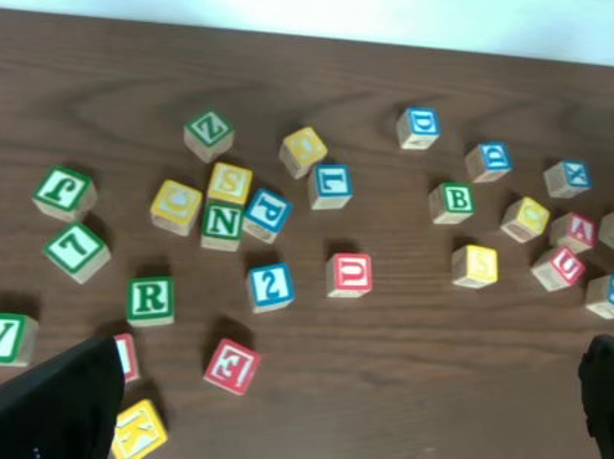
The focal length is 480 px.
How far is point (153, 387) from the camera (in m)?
0.342
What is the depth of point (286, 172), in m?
0.438
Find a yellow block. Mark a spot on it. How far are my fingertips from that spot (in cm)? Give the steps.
Where the fingertips would meet: at (343, 363), depth ≈ 9.5 cm
Yellow block: at (231, 178), depth ≈ 38.8 cm
Forward = object depth - fingertip depth = 38.8 - 9.5 = 29.3 cm
Right of the fingertips ≈ -9.3 cm
Down from the fingertips ≈ -4.6 cm
Distance = √(forward² + right² + down²) = √(29.3² + (-9.3)² + (-4.6)²) = 31.1 cm
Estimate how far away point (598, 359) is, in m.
0.087
